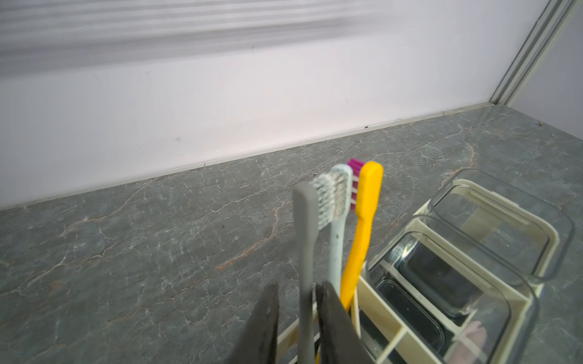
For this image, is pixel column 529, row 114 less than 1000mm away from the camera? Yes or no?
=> yes
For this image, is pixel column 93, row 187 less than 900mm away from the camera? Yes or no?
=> yes
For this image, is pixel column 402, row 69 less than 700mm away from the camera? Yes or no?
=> yes
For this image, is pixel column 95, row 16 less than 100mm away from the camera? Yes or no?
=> no
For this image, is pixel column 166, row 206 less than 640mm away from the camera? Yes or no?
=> yes
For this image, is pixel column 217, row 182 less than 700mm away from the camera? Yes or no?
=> yes
